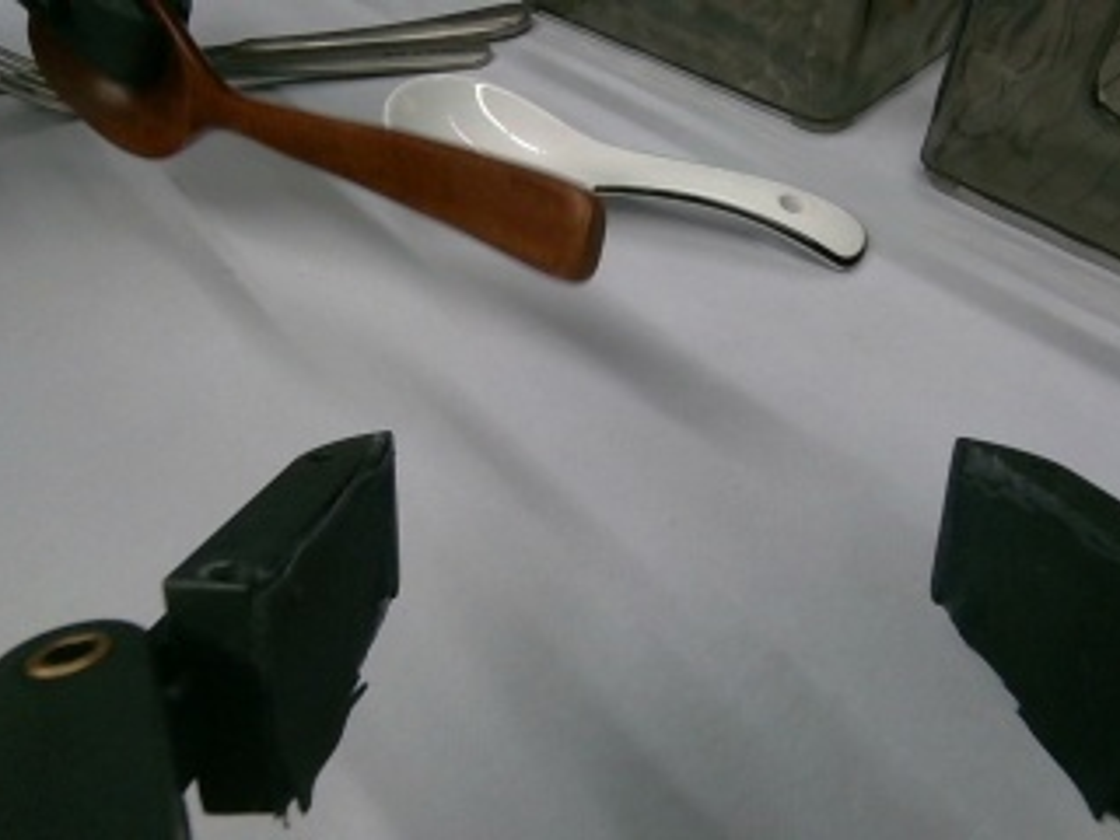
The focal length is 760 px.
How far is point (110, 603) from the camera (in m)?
0.148
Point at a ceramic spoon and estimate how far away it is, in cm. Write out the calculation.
Location: (638, 162)
Edges: (397, 90), (866, 244)
Size in the image = √((866 − 397)² + (244 − 90)²) = 494 px
Actual size ≈ 13.5 cm
Distance from the camera = focal length × actual size ÷ size in the image = 760 × 13.5 ÷ 494 = 20.8 cm
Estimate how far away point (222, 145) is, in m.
0.253
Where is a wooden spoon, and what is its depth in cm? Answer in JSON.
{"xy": [376, 159], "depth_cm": 15.3}
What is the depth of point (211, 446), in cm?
17.2
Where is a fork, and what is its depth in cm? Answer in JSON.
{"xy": [8, 57], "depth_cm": 31.0}
